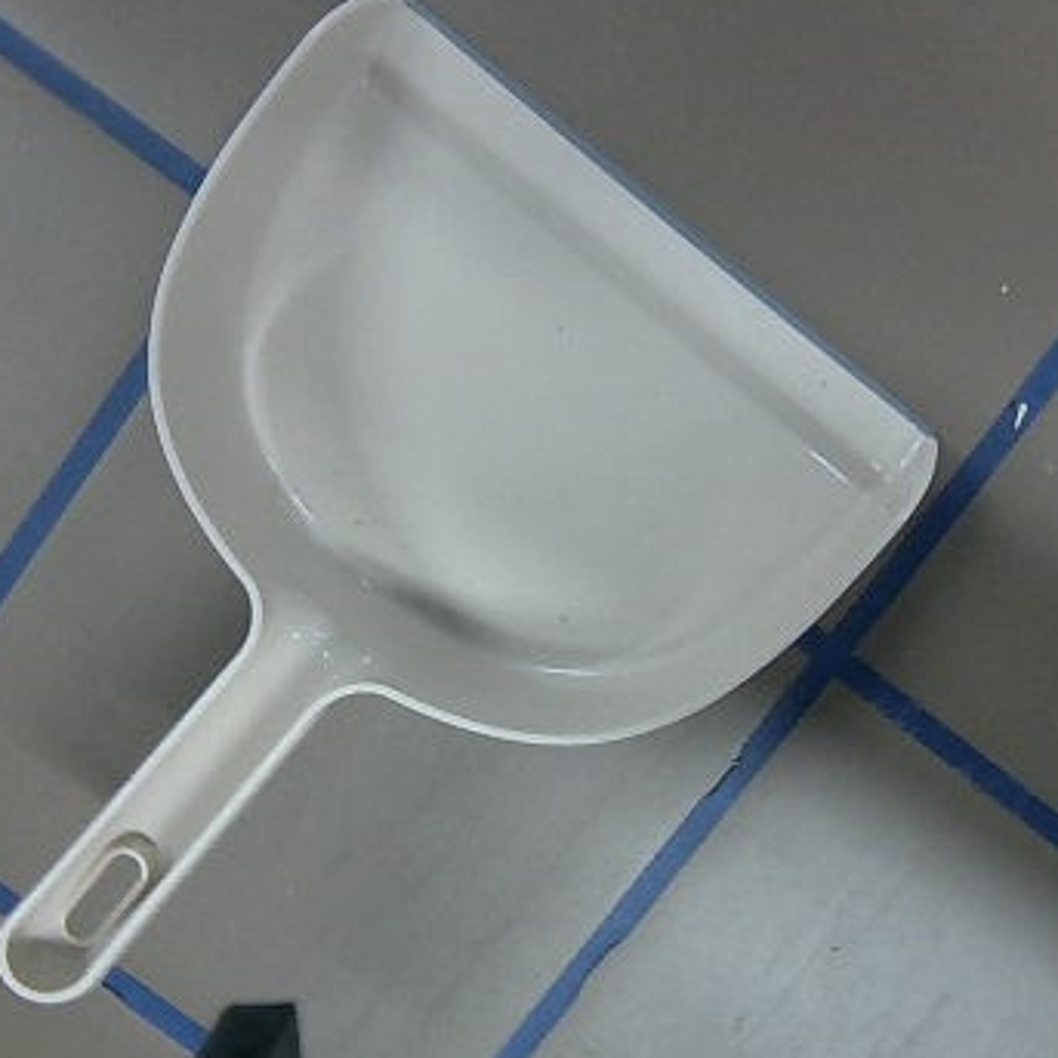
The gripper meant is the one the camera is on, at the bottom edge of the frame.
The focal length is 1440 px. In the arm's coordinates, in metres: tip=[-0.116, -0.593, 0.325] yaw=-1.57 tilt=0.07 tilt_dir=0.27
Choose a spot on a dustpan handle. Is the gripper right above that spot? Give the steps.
Dustpan handle: pixel (106, 886)
Going straight down, the gripper lands at: (708, 670)
Error right in the image: about -0.171 m
Error up in the image: about -0.053 m
Image right, in the arm's axes = (cos(yaw), sin(yaw)) = (cos(-1.57), sin(-1.57)) = (0.001, -1.000)
Image up, in the arm's axes = (-sin(yaw), cos(yaw)) = (1.000, 0.001)
Move = error right * image right + error up * image up = -0.171 * (0.001, -1.000) + (-0.053) * (1.000, 0.001) = (-0.053, 0.171) m
New position = tip + move = (-0.116, -0.593) + (-0.053, 0.171) = (-0.169, -0.422) m
Distance to move = sqrt((-0.053)^2 + 0.171^2) = 0.179 m
Lined up (within 0.02 m)? 0.179 >= 0.02, so no
